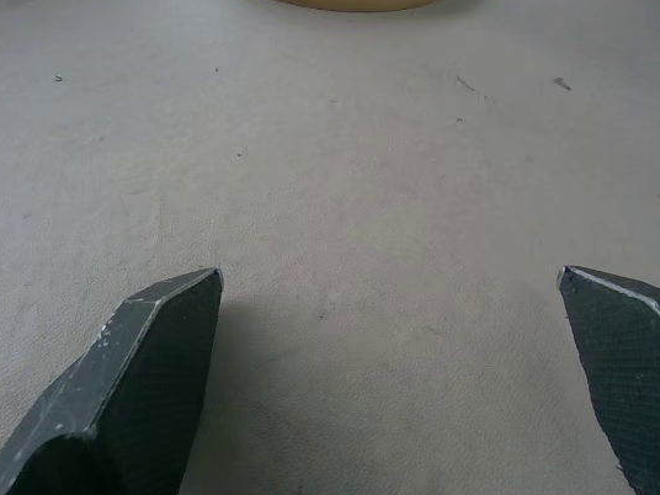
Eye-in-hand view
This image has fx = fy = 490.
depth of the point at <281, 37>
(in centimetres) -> 19 cm.
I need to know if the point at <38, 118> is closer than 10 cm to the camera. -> No.
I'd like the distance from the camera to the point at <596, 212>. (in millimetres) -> 137 mm.
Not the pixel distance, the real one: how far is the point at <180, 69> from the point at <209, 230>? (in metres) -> 0.08 m.
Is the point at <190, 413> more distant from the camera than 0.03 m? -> Yes.
